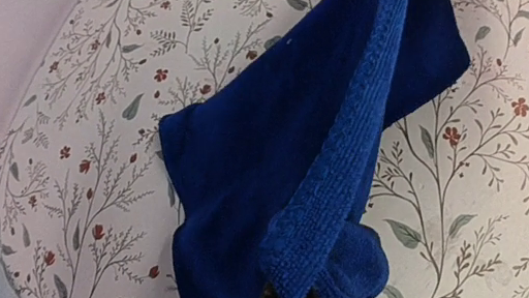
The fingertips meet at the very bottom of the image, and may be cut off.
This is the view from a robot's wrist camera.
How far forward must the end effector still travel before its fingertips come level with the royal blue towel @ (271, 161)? 167 mm
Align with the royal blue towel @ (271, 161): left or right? Left
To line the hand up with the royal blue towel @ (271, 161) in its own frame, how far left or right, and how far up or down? Left: 13 mm / down: 61 mm
